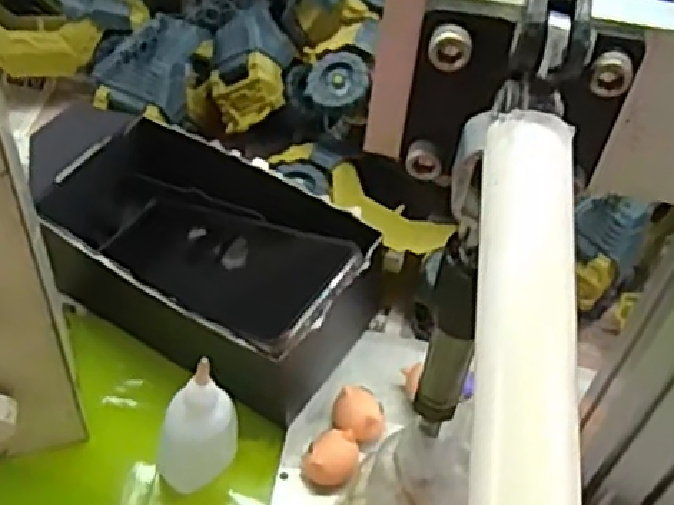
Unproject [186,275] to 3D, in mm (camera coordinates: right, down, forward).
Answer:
(-108, 16, 619)

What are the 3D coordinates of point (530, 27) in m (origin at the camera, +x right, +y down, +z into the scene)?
(0.042, -0.048, 0.189)

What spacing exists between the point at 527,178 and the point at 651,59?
68 mm

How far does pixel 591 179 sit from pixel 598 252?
26.2 centimetres

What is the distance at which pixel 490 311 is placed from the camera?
0.178m

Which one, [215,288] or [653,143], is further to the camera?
[215,288]

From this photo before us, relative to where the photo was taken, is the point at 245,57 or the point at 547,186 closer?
the point at 547,186

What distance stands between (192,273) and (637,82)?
431 mm

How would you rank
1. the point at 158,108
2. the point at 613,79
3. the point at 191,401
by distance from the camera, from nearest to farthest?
the point at 613,79
the point at 191,401
the point at 158,108

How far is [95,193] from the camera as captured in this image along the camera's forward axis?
20.95 inches

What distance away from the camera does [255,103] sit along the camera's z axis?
567mm

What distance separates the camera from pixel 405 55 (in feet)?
0.794

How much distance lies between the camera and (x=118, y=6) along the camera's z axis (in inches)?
24.14

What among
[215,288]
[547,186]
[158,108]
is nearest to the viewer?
[547,186]

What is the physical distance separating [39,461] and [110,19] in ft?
1.017

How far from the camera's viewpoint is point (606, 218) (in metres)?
0.505

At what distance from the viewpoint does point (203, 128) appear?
1.953 ft

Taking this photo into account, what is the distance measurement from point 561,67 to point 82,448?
361 millimetres

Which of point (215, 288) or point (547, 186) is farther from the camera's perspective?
point (215, 288)

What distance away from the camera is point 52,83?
0.645 metres

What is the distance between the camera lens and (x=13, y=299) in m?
0.365

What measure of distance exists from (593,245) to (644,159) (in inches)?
10.29

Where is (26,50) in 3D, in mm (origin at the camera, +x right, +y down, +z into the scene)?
(-216, -140, 601)
